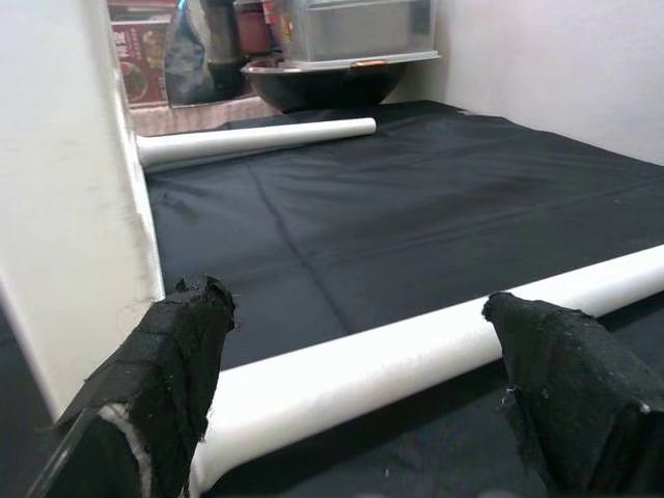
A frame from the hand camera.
Operator: How far back from the lens is the spot at pixel (225, 232) in cm?
Robot: I'd say 36.3 cm.
Operator: What is the depth value of the leg at (414, 348) in cm?
Robot: About 18.4 cm from the camera.
Operator: Please tell me whether the spot at pixel (425, 196) or the spot at pixel (338, 242) is farther from the camera.
Robot: The spot at pixel (425, 196) is the farther one.
Operator: Compute the depth of the spot at pixel (278, 121) in camera coordinates. (in cm)
Robot: Roughly 71.4 cm.
Operator: Depth of the spot at pixel (276, 180) from the viewer in cm?
Robot: Its depth is about 47.2 cm.
Operator: In three-dimensional space, how far apart are the spot at pixel (352, 377) and the leg at (414, 348) in cm?
Robot: That's roughly 3.1 cm.
Operator: Find the real distance, not the image one, between the spot at pixel (225, 232) and the spot at pixel (338, 242). (in cm)
Robot: Roughly 10.0 cm.
